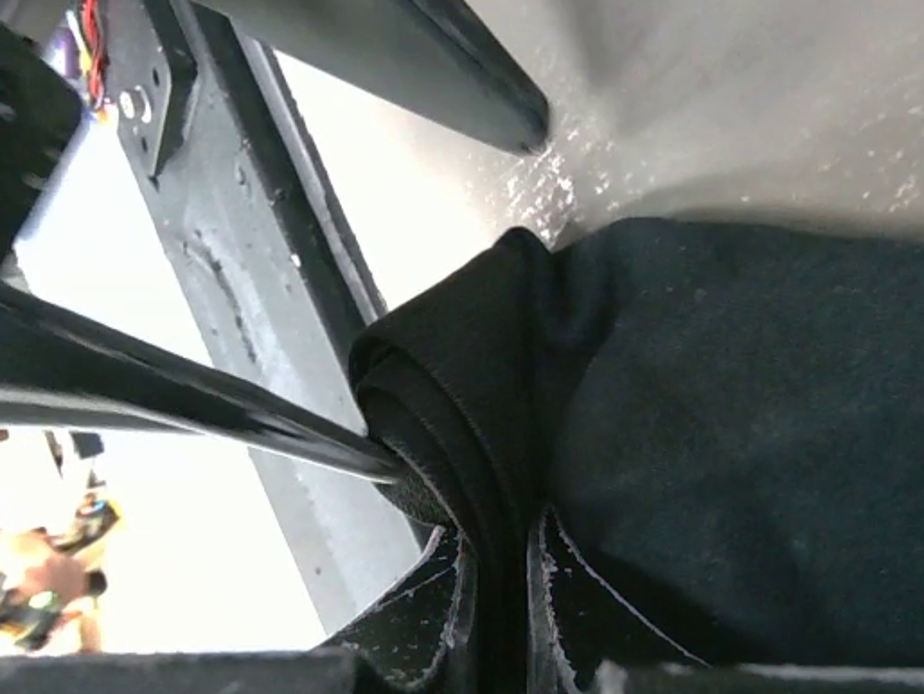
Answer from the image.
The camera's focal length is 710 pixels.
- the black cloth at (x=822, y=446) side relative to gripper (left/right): right
